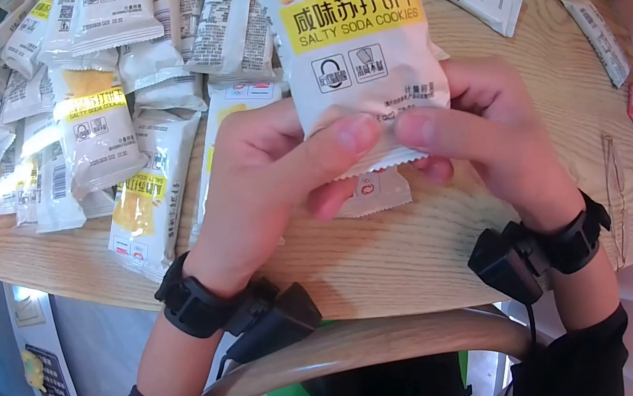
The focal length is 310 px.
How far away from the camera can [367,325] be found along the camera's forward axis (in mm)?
242

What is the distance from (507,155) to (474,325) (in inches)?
7.46

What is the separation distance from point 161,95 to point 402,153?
0.182 meters

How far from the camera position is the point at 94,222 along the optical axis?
0.223 metres

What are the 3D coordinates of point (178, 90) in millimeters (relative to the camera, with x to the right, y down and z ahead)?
(-101, -80, 203)

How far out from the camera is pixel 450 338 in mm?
218

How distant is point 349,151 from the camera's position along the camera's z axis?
0.370 feet

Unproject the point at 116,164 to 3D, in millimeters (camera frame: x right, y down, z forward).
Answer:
(-136, -24, 179)

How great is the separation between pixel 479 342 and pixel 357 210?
0.539 ft

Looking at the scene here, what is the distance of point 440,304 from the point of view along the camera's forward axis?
21.3 cm

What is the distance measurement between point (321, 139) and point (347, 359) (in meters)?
0.183

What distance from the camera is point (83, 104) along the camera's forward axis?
0.534 feet

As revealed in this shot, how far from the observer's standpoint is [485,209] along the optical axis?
0.697ft

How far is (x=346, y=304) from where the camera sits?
21.6 centimetres

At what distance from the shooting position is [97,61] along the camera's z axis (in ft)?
0.536

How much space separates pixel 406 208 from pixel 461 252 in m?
0.056

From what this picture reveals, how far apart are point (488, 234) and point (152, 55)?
26.5cm

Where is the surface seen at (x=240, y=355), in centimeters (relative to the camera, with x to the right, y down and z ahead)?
(-5.1, 11.0, 19.1)
